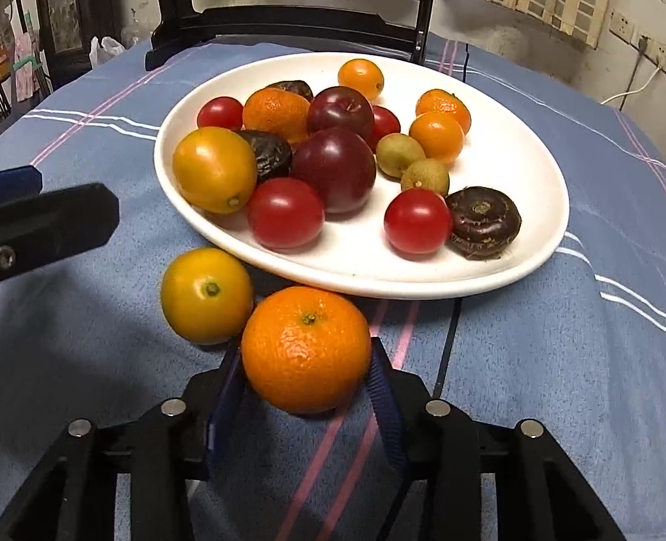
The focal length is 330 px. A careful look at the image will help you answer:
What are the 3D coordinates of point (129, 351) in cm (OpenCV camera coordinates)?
(-8.8, 3.6, 12.1)

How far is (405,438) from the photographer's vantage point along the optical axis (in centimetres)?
7.3

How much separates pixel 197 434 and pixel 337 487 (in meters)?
0.061

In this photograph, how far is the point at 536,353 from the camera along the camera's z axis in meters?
0.134

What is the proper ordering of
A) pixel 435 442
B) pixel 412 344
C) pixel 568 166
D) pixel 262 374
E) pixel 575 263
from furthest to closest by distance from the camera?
pixel 568 166
pixel 575 263
pixel 412 344
pixel 262 374
pixel 435 442

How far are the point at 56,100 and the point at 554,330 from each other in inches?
21.93

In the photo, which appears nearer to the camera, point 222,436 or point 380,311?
point 222,436

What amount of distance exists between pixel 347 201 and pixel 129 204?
134 millimetres

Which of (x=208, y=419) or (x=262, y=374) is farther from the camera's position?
(x=262, y=374)

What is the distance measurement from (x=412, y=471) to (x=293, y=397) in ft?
0.148

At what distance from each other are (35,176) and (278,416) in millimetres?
161

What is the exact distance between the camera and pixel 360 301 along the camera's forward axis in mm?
146

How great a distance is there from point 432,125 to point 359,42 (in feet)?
0.758

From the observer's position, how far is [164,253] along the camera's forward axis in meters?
0.152

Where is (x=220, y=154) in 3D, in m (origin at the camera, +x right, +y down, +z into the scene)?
(-0.044, -0.046, 0.118)

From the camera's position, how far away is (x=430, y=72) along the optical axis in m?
0.248

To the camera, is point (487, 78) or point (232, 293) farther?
point (487, 78)

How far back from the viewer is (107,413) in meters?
0.103

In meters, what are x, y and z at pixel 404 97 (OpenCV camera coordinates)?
(0.065, -0.149, 0.252)

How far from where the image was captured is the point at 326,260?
0.482 ft

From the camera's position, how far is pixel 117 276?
0.467 feet

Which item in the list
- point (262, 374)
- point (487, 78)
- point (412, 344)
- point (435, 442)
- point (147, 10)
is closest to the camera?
point (435, 442)

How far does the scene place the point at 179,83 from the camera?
279mm
